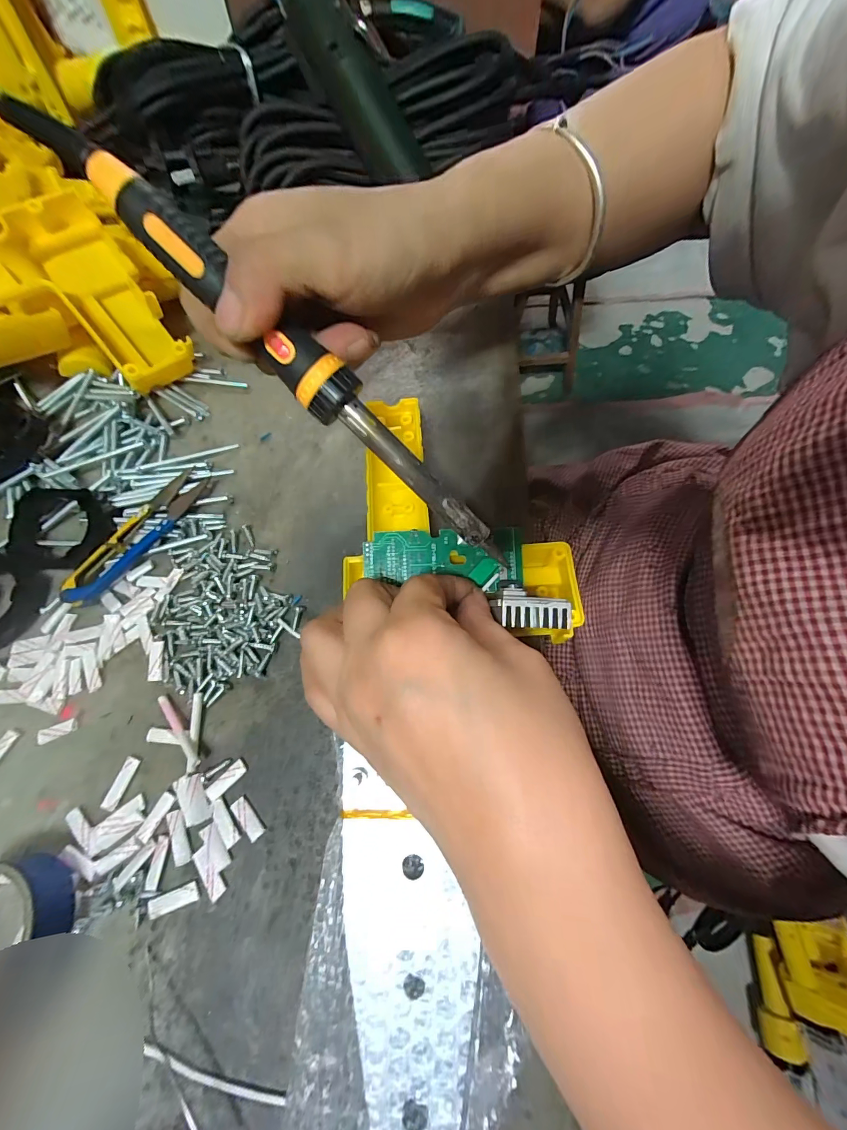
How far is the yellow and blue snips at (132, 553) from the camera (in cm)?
24.1
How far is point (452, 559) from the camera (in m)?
0.206
